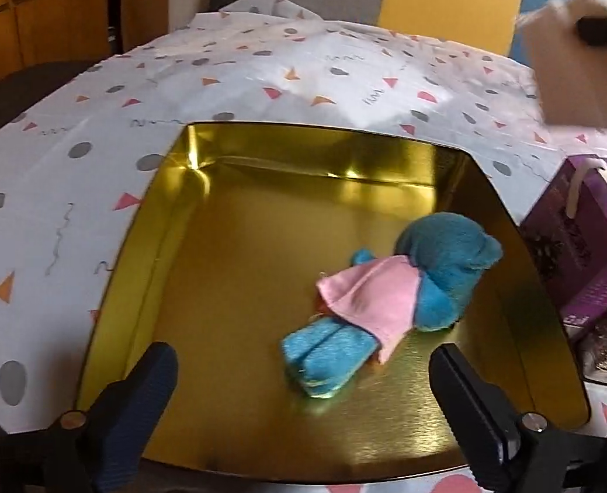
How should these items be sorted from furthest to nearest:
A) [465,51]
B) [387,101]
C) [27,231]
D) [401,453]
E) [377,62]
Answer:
1. [465,51]
2. [377,62]
3. [387,101]
4. [27,231]
5. [401,453]

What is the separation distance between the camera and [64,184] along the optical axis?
0.31m

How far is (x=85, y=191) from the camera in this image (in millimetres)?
303

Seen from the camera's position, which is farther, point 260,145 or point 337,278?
point 260,145

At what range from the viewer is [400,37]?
2.649 feet

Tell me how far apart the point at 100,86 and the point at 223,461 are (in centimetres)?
56.8

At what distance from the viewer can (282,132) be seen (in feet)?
1.05

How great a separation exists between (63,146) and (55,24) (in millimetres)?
747

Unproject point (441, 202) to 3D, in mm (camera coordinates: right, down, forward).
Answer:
(141, -45, 347)

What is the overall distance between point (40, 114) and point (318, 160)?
0.44 meters

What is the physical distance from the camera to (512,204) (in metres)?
0.38

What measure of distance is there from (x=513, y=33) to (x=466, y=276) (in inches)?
37.57

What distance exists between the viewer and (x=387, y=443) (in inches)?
7.16

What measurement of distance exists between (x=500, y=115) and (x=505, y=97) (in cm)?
10.6

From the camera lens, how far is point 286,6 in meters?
0.85

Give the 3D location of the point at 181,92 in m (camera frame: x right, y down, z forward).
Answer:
(-0.164, -0.209, 0.436)

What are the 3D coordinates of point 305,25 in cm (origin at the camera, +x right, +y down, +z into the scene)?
(0.5, -51.8, 72.8)

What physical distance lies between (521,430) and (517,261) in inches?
8.47

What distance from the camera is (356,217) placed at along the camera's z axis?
31.3 centimetres

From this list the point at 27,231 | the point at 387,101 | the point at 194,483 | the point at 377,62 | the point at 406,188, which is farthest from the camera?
the point at 377,62

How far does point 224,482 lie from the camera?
0.16 metres

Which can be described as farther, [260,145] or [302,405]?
[260,145]

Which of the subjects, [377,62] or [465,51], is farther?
[465,51]
